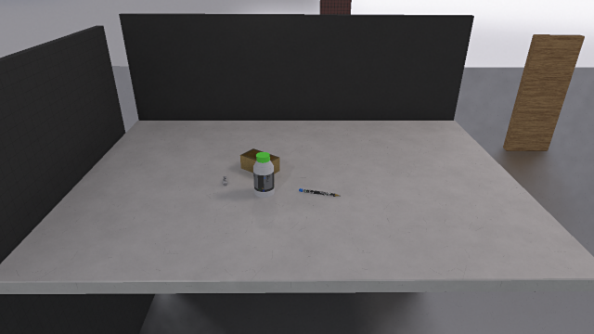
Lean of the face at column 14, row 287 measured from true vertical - 1°
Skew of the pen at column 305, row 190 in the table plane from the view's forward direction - 75°
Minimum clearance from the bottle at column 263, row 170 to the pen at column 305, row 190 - 58 mm
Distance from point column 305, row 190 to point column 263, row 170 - 117 mm
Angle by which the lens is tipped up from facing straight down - 63°
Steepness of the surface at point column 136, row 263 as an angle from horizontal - 0°
